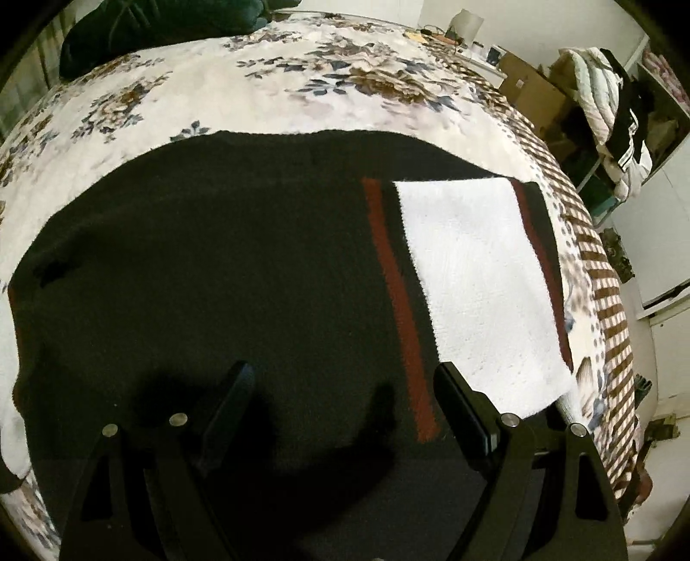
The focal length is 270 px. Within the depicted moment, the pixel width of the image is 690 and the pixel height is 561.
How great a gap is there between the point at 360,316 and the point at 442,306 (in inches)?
2.48

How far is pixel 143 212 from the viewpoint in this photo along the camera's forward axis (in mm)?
170

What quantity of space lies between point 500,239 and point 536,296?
6.3 cm

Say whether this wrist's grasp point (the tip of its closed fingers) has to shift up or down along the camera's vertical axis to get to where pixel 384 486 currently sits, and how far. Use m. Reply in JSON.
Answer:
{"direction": "down", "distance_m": 0.084}

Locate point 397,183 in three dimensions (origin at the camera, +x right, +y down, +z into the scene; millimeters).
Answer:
(47, -94, 215)

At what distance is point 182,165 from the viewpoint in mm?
195

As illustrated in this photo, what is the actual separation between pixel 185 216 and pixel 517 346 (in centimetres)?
28.8

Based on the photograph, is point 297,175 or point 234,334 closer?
point 234,334

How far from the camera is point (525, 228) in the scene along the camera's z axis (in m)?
0.214

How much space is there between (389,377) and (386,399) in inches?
0.58

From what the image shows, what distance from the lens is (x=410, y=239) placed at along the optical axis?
0.653ft

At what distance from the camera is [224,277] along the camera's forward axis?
0.166 m

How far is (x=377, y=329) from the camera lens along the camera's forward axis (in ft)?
0.566

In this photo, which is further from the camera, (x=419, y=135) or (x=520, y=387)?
(x=419, y=135)

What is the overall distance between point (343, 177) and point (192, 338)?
17.0 centimetres

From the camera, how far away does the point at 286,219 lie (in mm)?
189

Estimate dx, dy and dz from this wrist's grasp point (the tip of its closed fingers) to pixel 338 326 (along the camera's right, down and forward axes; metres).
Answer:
(-0.004, -0.015, 0.039)

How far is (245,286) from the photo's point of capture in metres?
0.167

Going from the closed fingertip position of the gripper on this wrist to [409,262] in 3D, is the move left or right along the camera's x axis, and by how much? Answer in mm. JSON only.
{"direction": "right", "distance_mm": 48}

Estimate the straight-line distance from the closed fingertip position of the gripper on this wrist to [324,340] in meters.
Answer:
0.037

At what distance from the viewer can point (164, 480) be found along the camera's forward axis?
0.137ft

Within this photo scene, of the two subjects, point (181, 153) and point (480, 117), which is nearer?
point (181, 153)

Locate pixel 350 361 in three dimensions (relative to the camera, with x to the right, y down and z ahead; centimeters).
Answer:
(0.5, 4.3, 16.2)

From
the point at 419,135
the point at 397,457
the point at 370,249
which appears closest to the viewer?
the point at 397,457

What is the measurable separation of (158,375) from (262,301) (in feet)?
0.284

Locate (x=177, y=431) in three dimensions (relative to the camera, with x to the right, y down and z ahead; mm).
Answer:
(-51, 43, 62)

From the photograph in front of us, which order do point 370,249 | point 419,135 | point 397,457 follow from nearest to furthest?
point 397,457, point 370,249, point 419,135
